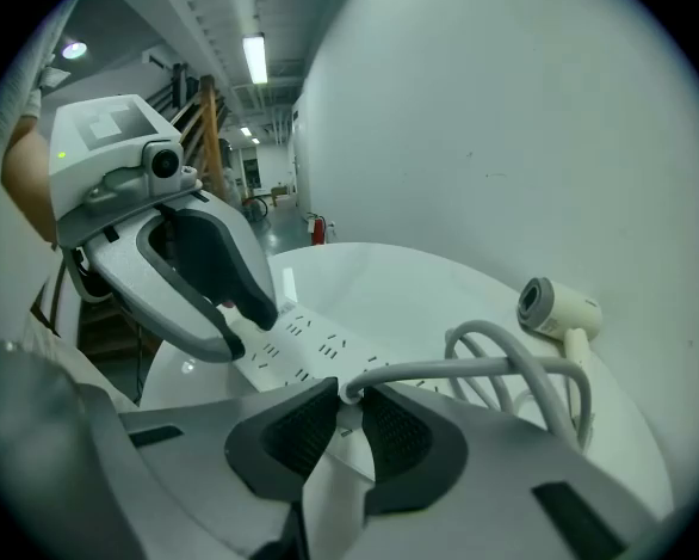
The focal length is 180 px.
Query: Pixel column 313, row 397 — depth, in centimeters?
Result: About 7.7 centimeters from the camera.
Query: Pixel column 384, row 340 — depth, in centimeters?
Result: About 18.8 centimeters from the camera.
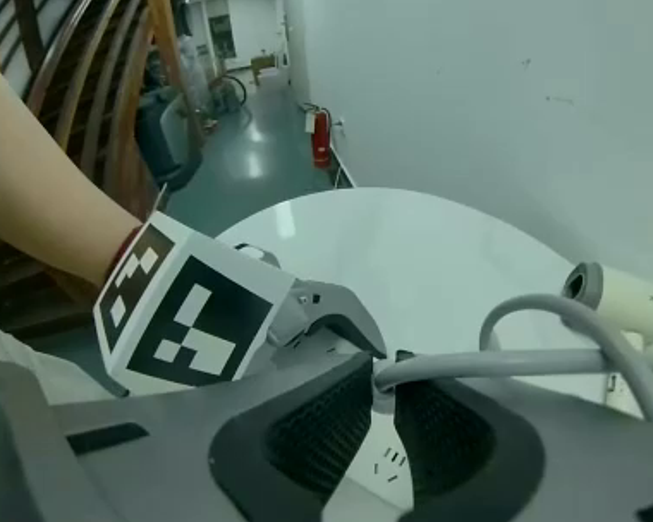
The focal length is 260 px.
Query: Pixel column 207, row 81 — depth, in centimeters?
Result: About 259.1 centimeters from the camera.
Query: Pixel column 507, row 21 — depth, in centimeters?
Result: About 22.3 centimeters from the camera.
